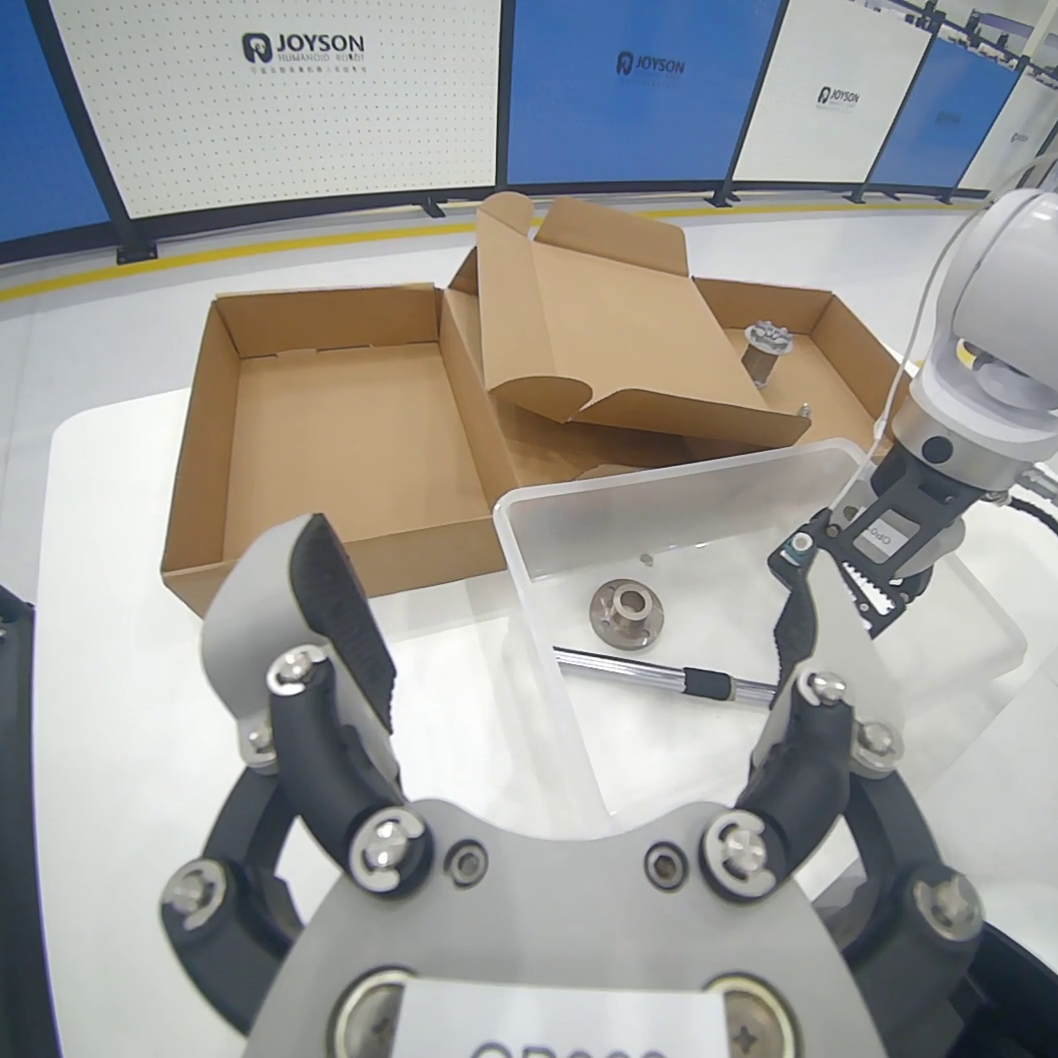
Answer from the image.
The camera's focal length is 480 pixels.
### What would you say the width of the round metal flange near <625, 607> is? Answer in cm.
5.8 cm or so.

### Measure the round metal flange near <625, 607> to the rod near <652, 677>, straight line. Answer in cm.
My estimate is 6.0 cm.

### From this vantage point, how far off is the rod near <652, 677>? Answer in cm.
Approximately 33.5 cm.

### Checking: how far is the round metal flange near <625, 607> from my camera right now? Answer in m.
Somewhere near 0.374 m.

